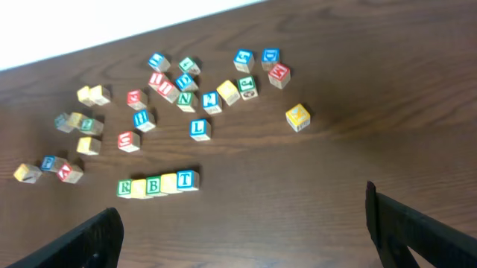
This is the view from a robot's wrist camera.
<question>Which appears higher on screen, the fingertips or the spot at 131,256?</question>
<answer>the fingertips</answer>
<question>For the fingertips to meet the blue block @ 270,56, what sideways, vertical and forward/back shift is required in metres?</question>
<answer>0.063 meters right, then 0.014 meters up, then 0.405 meters forward</answer>
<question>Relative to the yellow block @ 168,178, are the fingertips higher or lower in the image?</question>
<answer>lower</answer>
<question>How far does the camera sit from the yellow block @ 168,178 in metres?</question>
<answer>0.423 meters</answer>
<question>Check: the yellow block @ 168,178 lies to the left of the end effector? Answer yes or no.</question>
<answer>yes</answer>
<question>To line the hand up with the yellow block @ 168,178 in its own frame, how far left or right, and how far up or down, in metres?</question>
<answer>0.121 meters left, then 0.177 meters down</answer>
